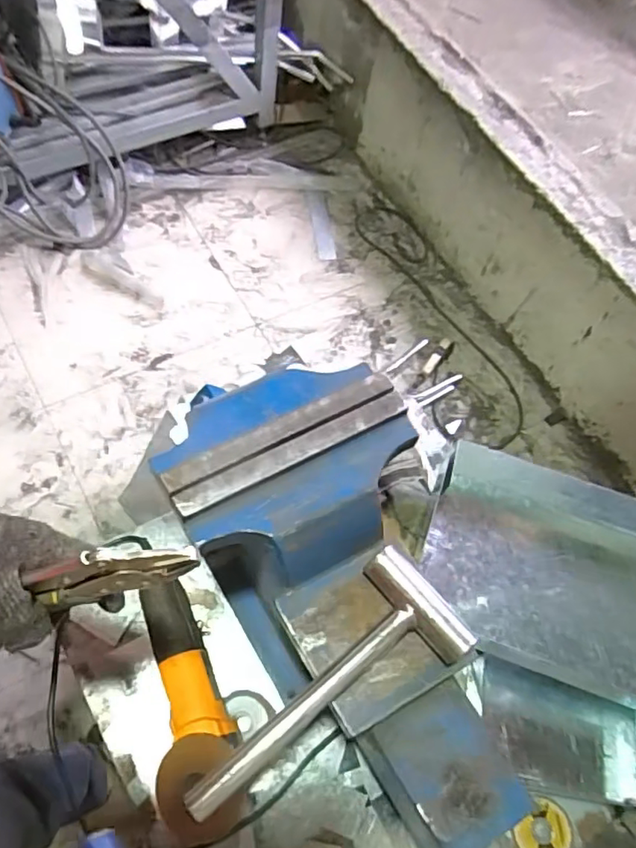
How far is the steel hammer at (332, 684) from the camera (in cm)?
53.2
